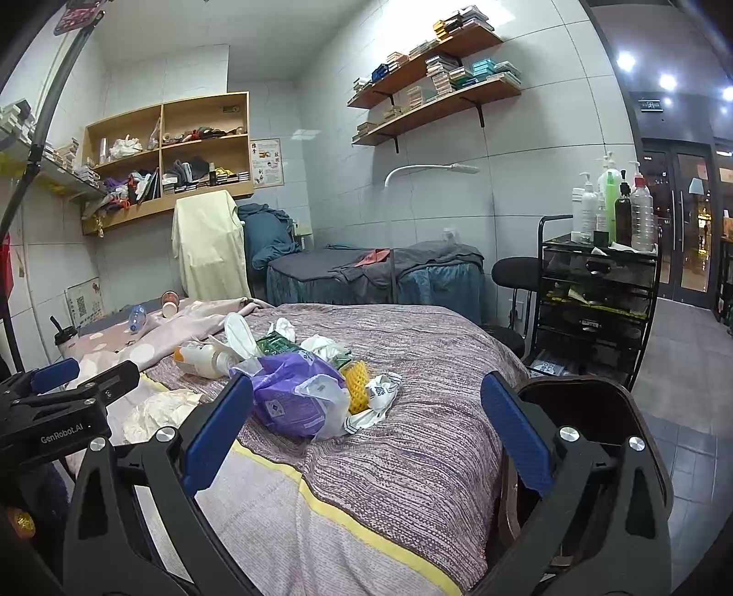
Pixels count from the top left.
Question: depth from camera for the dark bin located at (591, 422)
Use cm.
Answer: Roughly 31.8 cm.

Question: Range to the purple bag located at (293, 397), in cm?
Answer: Roughly 27.0 cm.

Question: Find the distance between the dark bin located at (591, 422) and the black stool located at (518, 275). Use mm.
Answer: Roughly 775 mm.

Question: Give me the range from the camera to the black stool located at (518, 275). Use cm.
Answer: Roughly 100.1 cm.

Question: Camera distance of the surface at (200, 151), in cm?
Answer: Roughly 171.0 cm.

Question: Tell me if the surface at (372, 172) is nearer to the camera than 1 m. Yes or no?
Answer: No.

